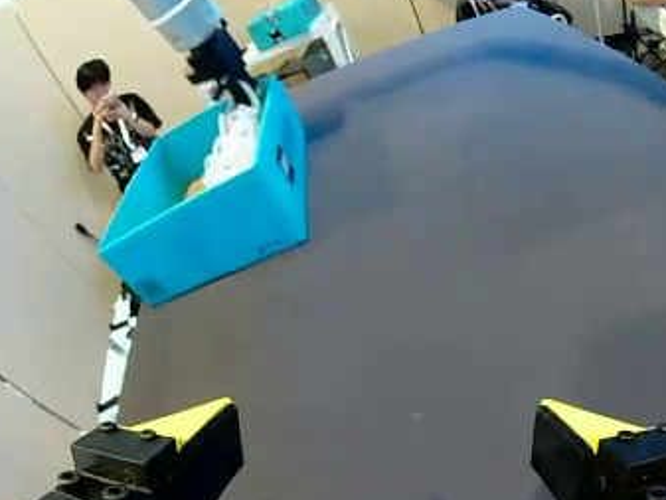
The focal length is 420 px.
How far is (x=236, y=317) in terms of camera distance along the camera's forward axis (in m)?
0.55

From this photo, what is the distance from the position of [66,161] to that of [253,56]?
48.08 inches

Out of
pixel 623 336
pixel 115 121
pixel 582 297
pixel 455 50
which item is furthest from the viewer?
pixel 115 121

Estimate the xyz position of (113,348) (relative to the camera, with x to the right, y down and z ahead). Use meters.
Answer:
(-1.155, 0.503, 1.924)

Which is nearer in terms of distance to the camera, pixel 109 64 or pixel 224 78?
pixel 224 78

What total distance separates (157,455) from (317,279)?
0.46m

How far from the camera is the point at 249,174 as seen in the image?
508 millimetres

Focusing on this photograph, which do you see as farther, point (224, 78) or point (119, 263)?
point (224, 78)

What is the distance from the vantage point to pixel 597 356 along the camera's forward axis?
30.2 cm

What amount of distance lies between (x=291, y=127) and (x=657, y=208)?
60.6 cm

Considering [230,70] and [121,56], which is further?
[121,56]

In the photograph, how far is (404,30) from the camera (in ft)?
7.17

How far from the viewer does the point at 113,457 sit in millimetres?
67

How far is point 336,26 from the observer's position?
2041 mm

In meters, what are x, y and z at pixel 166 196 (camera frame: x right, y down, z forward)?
(-0.343, -0.107, 0.809)

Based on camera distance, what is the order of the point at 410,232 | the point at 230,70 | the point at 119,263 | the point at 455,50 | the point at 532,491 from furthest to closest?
the point at 455,50, the point at 230,70, the point at 119,263, the point at 410,232, the point at 532,491

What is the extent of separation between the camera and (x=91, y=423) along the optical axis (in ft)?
5.03

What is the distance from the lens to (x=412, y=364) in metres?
0.39

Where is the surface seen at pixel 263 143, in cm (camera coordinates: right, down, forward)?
(-9.7, -14.5, 55.8)

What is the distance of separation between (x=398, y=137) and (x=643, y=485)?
2.206 ft

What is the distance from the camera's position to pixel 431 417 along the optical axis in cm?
34.1

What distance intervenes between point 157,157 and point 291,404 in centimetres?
62.7

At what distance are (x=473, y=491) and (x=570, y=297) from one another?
203mm
